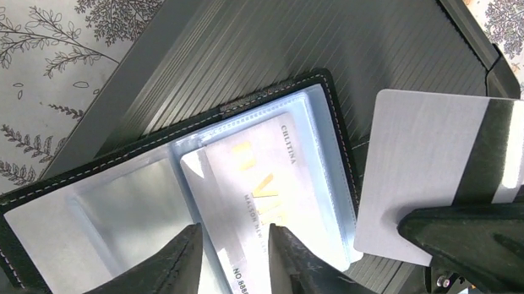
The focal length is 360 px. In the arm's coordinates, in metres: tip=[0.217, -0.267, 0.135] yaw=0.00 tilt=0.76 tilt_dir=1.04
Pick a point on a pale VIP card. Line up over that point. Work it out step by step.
Pale VIP card: pixel (247, 173)
Spot straight below the gripper: (227, 226)
Error right in the image ≈ 0.009 m
Error up in the image ≈ 0.022 m
Image right, in the arm's axes = (cos(yaw), sin(yaw)) = (cos(0.00), sin(0.00)) = (1.000, 0.000)
Image up, in the arm's axes = (-sin(yaw), cos(yaw)) = (0.000, 1.000)
Move = error right × image right + error up × image up = 0.009 × (1.000, 0.000) + 0.022 × (0.000, 1.000) = (0.009, 0.022) m
Goal = tip + move = (0.217, -0.267) + (0.009, 0.022) = (0.226, -0.245) m
Length of the move = √(0.009² + 0.022²) = 0.024 m
Lined up already (within 0.02 m)? 0.024 ≥ 0.02, so no
